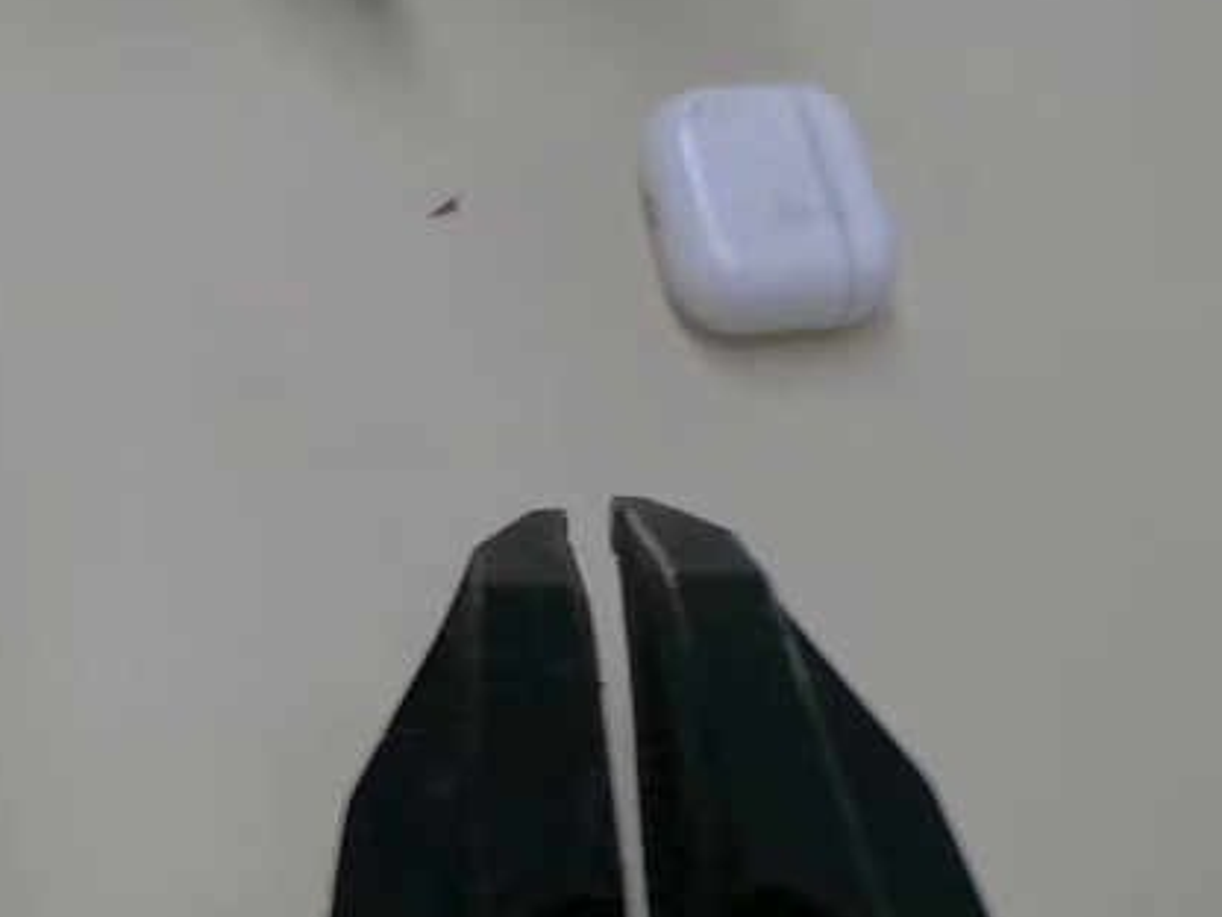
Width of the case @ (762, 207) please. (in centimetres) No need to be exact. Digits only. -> 4
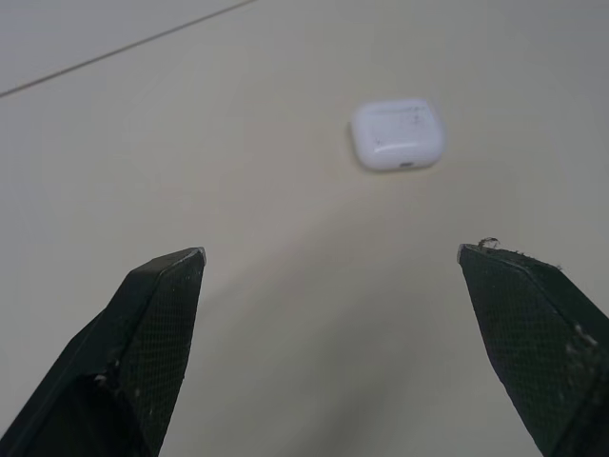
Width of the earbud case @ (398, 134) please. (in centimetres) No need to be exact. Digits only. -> 5
